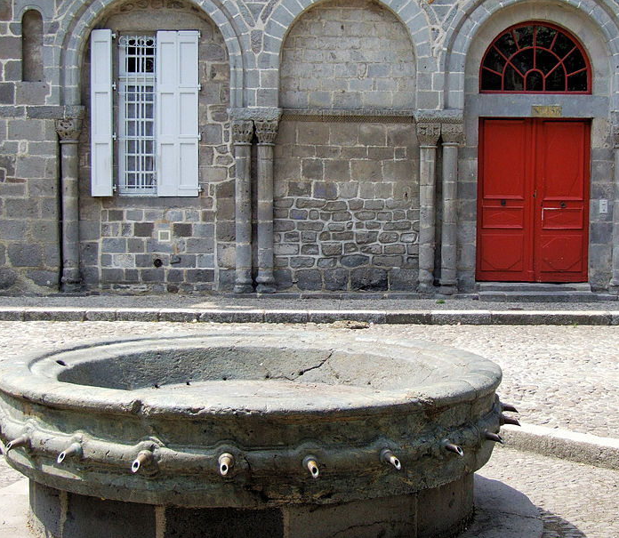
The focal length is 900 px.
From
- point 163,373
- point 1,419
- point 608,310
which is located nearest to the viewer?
point 1,419

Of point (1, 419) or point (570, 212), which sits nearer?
point (1, 419)

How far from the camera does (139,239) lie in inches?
542

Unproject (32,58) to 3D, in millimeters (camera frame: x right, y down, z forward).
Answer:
(-4171, -3174, 13648)

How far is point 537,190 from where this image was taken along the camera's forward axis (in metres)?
13.9

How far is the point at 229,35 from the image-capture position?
13.4 metres

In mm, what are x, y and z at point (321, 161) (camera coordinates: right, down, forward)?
(182, -1629, 13664)

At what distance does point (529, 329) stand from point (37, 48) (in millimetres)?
8341

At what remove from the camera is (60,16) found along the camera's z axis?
13.5 meters

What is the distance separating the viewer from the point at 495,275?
45.6ft

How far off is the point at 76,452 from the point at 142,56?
1136cm

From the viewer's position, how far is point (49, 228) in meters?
13.6

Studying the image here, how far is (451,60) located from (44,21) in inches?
240

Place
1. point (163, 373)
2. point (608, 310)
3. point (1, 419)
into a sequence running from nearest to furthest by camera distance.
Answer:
point (1, 419)
point (163, 373)
point (608, 310)

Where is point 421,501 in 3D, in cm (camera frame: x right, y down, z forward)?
(44, 91, 352)

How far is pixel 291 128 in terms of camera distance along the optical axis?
13653 mm

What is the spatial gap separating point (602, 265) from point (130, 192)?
23.9 ft

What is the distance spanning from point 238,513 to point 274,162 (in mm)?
10705

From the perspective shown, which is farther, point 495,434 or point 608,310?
point 608,310

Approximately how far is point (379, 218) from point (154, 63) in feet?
13.6

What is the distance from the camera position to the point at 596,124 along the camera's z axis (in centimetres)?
1365

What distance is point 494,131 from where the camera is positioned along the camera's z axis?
45.4ft
